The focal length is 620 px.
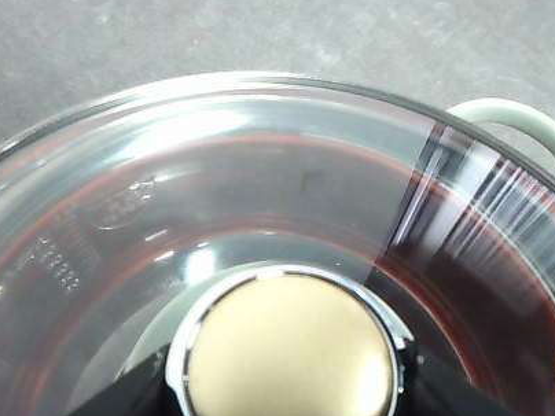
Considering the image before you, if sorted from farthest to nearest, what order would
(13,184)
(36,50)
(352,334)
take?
(36,50), (13,184), (352,334)

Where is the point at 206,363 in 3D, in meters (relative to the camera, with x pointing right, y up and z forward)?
(-0.012, -0.027, 0.107)

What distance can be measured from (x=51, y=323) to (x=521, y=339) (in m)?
0.15

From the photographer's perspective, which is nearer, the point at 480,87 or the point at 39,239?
the point at 39,239

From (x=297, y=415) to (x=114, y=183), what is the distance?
113mm

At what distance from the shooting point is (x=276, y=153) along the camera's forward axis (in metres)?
0.20

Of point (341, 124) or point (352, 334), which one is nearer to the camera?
point (352, 334)

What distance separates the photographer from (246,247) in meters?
0.20

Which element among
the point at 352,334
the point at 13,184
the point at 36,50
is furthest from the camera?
the point at 36,50

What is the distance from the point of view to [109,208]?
19.4 cm

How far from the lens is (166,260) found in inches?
7.94

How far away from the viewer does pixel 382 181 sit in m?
0.20

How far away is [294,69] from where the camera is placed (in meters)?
0.39

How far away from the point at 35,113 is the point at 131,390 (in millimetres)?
299

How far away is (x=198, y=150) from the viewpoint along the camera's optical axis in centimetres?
19.7

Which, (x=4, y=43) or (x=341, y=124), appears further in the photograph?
(x=4, y=43)

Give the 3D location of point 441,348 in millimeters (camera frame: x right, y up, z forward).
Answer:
(54, -46, 204)

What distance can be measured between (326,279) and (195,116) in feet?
0.32

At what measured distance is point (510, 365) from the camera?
19.4 centimetres

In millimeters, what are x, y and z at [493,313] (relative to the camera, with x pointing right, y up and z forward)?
(69, -34, 197)

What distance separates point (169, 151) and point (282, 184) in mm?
37

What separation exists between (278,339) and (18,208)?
0.11 m

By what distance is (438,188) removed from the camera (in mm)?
199
